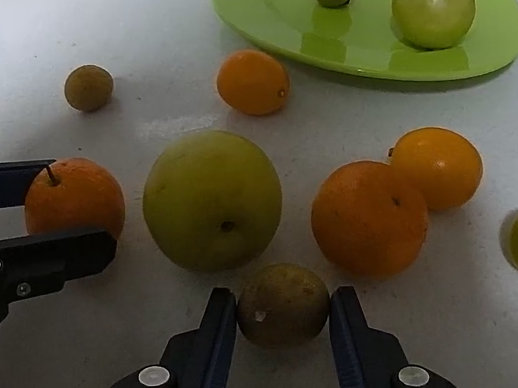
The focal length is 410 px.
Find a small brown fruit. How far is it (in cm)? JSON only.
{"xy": [284, 314], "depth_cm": 10.9}
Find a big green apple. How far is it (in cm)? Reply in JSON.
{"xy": [212, 201], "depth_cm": 12.1}
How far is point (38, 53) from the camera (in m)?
0.255
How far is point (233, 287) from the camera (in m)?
0.148
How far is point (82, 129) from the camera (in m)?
0.202
